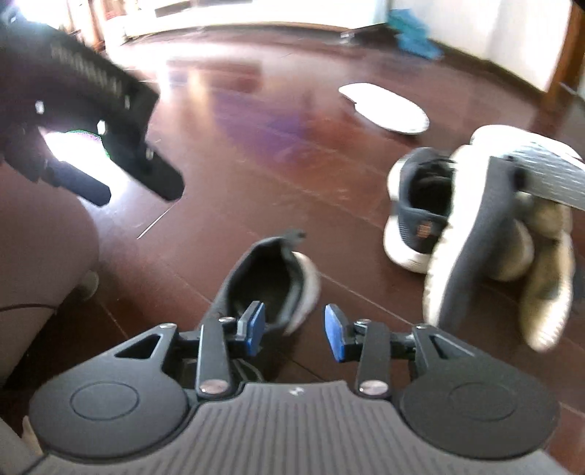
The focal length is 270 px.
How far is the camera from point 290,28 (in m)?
1.090

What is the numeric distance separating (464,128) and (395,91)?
23.3 centimetres

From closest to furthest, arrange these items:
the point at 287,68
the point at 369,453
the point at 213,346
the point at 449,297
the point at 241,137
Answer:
the point at 369,453 < the point at 213,346 < the point at 449,297 < the point at 241,137 < the point at 287,68

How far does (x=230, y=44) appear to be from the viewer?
3.334 ft

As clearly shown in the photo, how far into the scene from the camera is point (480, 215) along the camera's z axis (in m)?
0.256

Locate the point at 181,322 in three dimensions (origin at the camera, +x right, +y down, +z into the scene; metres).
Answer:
(-0.150, 0.102, 0.319)

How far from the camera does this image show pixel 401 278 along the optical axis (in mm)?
346

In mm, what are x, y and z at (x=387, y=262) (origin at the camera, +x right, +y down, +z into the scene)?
(127, 26, 361)

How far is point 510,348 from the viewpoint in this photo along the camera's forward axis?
0.894 feet

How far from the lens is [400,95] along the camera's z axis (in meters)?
0.656

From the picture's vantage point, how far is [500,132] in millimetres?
266

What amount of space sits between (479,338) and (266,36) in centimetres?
146.9

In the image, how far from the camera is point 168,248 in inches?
15.08

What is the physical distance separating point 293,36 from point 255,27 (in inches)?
12.50

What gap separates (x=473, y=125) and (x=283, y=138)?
537mm

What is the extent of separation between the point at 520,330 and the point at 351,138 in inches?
18.72

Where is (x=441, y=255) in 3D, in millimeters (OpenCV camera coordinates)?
(162, 13, 273)

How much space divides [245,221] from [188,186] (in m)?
0.145

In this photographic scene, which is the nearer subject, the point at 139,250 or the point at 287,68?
the point at 139,250

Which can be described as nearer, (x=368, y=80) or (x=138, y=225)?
(x=138, y=225)

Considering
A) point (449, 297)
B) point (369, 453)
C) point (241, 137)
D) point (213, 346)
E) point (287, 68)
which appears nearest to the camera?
point (369, 453)

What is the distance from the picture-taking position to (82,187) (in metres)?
0.128
